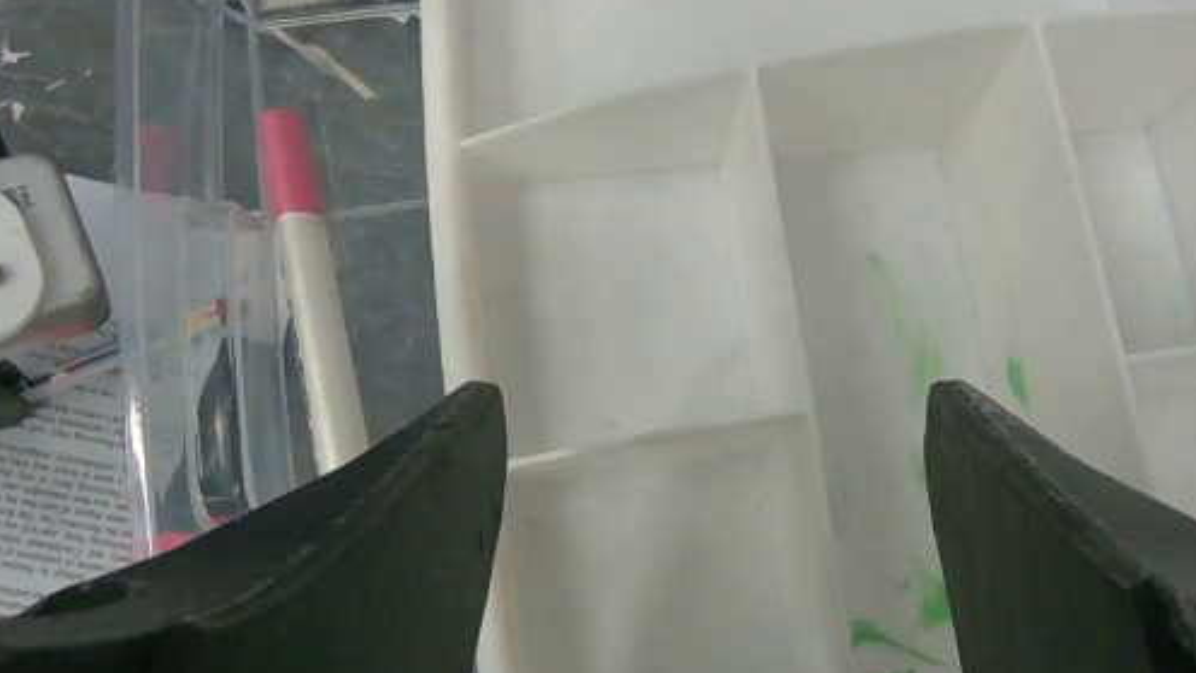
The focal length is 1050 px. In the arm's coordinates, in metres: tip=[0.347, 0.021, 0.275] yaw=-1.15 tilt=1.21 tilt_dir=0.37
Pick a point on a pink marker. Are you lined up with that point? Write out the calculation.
Pink marker: at (336, 418)
Spot straight below the gripper: (682, 454)
Offset right in the image ≈ -0.078 m
Offset up in the image ≈ 0.017 m
Image right, in the arm's axes = (cos(yaw), sin(yaw)) = (cos(-1.15), sin(-1.15)) = (0.408, -0.913)
Image up, in the arm's axes = (-sin(yaw), cos(yaw)) = (0.913, 0.408)
Move = offset right · image right + offset up · image up = -0.078 · (0.408, -0.913) + 0.017 · (0.913, 0.408) = (-0.016, 0.078) m
Goal = tip + move = (0.347, 0.021) + (-0.016, 0.078) = (0.331, 0.099) m
Length of the move = √((-0.016)² + 0.078²) = 0.080 m
Lined up (within 0.02 m)? 0.080 ≥ 0.02, so no
